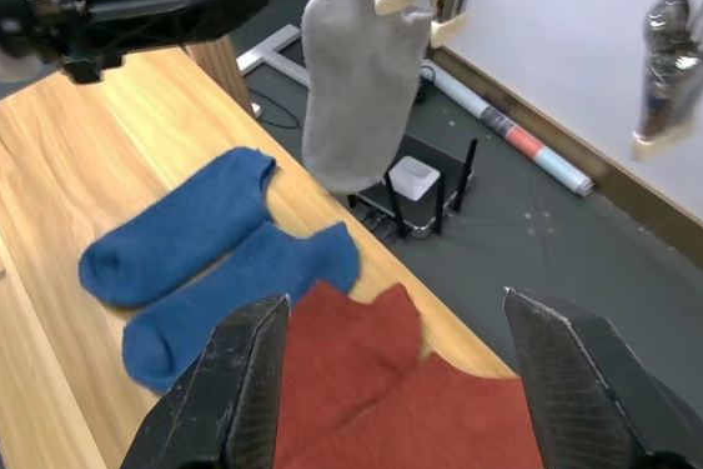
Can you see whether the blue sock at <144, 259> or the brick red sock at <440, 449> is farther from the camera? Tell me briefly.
Looks like the blue sock.
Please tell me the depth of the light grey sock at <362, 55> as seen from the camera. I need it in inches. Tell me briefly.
12.1 in.
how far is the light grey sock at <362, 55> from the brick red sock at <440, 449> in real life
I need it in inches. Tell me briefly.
Somewhere around 9.7 in.
